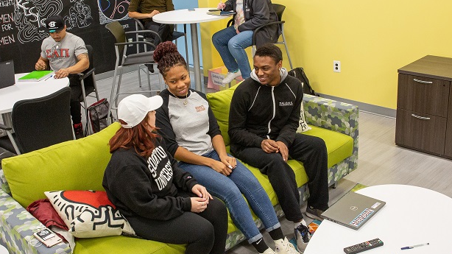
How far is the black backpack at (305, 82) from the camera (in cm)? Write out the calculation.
Edges: (293, 68), (315, 95)
Physical size ≈ 36.2 cm
Size in the image = √((315 − 293)² + (95 − 68)²) = 35 px
Focal length ≈ 560 px
Depth = focal length × physical size / size in the image = 560 × 36.2 / 35 = 579.2 cm
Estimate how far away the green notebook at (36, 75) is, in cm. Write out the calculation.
Edges: (19, 77), (52, 76)
Physical size ≈ 29.0 cm
Size in the image = √((52 − 19)² + (77 − 76)²) = 33 px
Depth = focal length × physical size / size in the image = 560 × 29.0 / 33 = 492.1 cm
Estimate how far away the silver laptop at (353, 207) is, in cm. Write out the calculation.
Edges: (322, 215), (385, 202)
Physical size ≈ 33.3 cm
Size in the image = √((385 − 322)² + (215 − 202)²) = 64 px
Depth = focal length × physical size / size in the image = 560 × 33.3 / 64 = 291.4 cm
